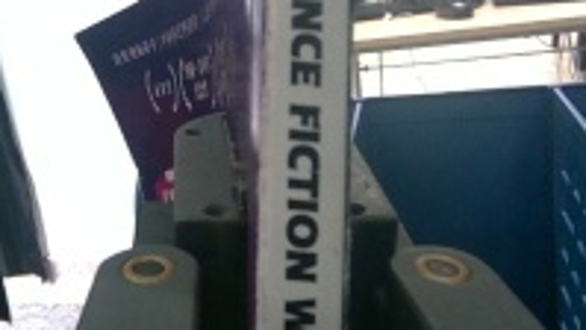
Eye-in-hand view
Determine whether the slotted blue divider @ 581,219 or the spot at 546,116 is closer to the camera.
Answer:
The slotted blue divider @ 581,219.
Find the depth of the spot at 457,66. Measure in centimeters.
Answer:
315.9 centimeters.
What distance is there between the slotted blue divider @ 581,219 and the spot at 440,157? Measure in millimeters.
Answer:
69 millimeters.
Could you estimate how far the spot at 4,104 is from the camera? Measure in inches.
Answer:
72.2 inches.
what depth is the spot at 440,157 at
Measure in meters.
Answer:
0.307 meters.
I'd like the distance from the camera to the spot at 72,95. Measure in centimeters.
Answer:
182.6 centimeters.
